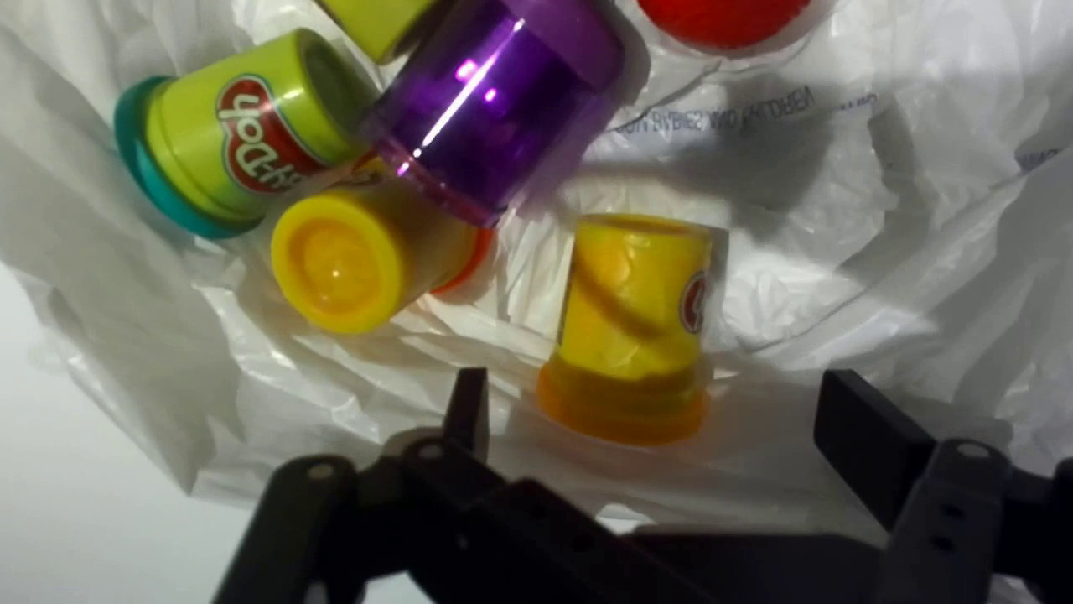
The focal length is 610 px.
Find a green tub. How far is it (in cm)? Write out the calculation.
Location: (225, 137)
Edges: (143, 190), (340, 56)
Apparent span = sqrt((340 - 143)^2 + (190 - 56)^2) = 238 px
True span: about 6.4 cm
Distance = focal length * true span / apparent span = 610 * 6.4 / 238 = 16.4 cm
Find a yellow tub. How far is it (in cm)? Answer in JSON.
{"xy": [632, 294], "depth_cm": 15.7}
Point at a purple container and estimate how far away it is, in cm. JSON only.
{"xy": [510, 110], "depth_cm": 14.3}
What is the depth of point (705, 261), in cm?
16.3
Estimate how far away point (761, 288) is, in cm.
17.8
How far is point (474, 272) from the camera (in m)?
0.197
